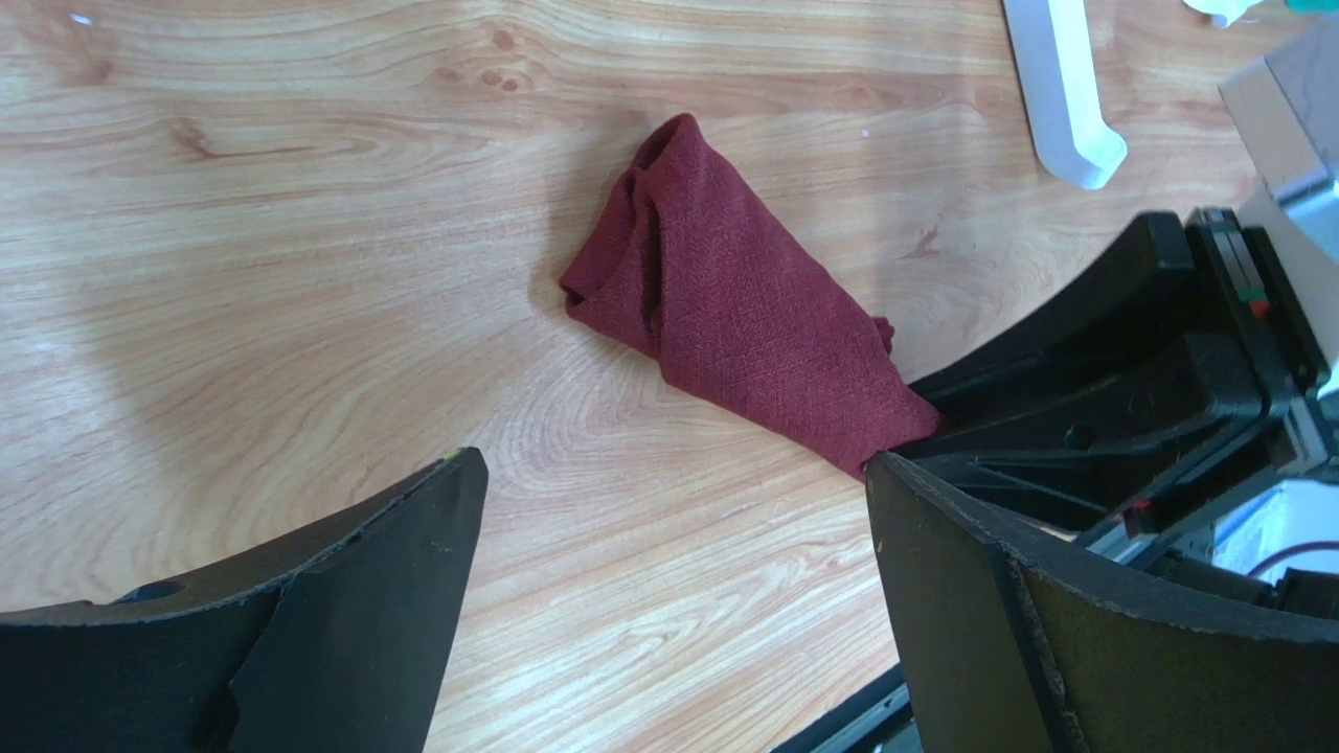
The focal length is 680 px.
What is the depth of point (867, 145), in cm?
26.6
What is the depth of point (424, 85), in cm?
17.2
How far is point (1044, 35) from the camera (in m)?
0.296
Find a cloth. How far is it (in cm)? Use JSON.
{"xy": [690, 280], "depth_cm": 20.0}
